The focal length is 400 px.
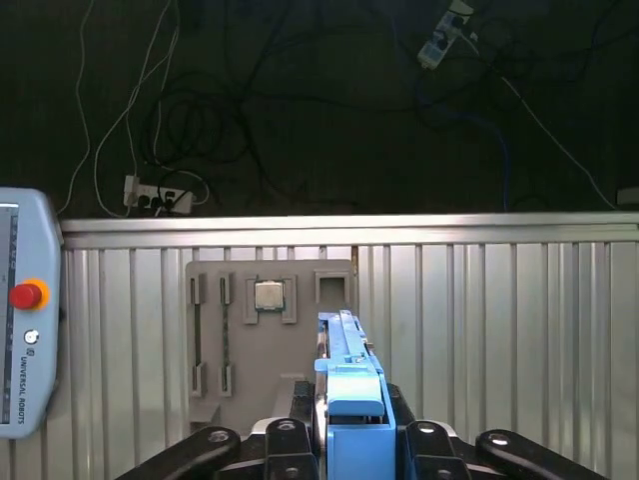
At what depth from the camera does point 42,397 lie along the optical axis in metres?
0.462

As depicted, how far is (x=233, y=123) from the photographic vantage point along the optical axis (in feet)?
4.323

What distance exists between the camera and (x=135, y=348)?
19.53 inches

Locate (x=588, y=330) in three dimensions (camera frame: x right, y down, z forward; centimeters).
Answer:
(34.1, 10.8, 49.5)

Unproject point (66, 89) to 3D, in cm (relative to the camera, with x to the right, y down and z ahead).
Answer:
(-86.5, -53.0, 133.5)

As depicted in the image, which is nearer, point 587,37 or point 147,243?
point 147,243

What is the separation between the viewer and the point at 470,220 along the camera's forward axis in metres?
0.491

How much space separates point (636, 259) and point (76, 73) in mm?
1608

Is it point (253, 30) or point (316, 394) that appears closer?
point (316, 394)

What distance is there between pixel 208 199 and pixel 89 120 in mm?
494

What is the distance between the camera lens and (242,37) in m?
1.313

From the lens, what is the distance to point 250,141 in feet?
4.322

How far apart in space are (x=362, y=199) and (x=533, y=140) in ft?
2.029

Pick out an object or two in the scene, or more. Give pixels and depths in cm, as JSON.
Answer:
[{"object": "disk", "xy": [351, 386], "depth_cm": 12.8}, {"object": "grey fixture plate", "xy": [239, 330], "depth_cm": 48.5}]

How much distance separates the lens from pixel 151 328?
0.494m

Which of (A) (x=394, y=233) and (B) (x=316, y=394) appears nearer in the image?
(B) (x=316, y=394)

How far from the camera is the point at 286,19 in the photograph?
4.288ft

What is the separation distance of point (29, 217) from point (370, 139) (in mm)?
1053
